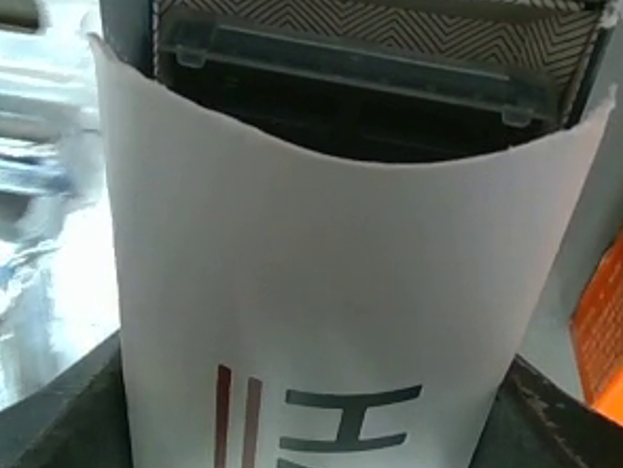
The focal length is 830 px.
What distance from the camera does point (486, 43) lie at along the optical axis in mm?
85

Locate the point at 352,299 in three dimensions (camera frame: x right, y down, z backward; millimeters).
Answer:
(5, 7, -91)

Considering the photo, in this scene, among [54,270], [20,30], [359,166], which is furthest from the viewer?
[54,270]

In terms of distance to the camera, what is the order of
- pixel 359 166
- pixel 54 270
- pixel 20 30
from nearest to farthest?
pixel 359 166 < pixel 20 30 < pixel 54 270

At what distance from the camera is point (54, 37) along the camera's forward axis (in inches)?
5.70

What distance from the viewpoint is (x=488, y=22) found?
0.274ft

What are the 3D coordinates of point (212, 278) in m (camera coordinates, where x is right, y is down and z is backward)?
(-0.011, 0.005, -0.093)

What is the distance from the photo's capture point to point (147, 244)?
0.312 ft

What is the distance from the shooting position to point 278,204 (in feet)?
0.273

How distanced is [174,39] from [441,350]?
47 mm

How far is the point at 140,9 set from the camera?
0.275 ft

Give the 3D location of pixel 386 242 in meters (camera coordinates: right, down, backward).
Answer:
(0.008, 0.001, -0.085)

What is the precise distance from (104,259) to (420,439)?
0.293 feet

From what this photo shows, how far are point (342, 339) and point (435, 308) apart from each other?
0.011m

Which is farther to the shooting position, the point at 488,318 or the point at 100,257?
the point at 100,257

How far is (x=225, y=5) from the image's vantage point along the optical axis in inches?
3.38

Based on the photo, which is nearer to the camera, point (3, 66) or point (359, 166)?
point (359, 166)

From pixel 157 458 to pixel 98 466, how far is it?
1.9 centimetres

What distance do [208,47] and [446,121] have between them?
26 millimetres

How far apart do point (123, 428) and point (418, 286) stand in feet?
0.176

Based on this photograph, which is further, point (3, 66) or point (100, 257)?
point (100, 257)

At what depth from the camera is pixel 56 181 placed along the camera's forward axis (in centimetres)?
16.1

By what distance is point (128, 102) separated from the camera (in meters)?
0.084
